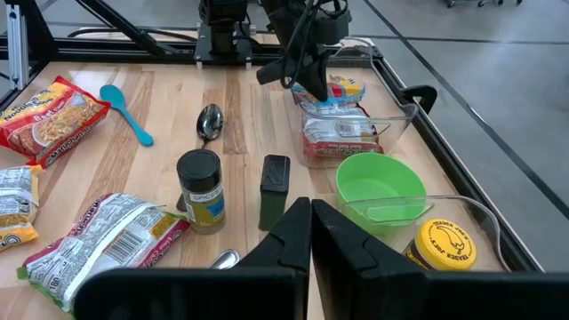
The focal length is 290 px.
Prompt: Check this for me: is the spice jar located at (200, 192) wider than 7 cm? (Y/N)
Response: N.

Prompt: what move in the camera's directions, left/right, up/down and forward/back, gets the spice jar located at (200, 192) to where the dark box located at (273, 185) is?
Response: Right by 7.5 cm, up by 0.6 cm, forward by 1.7 cm.

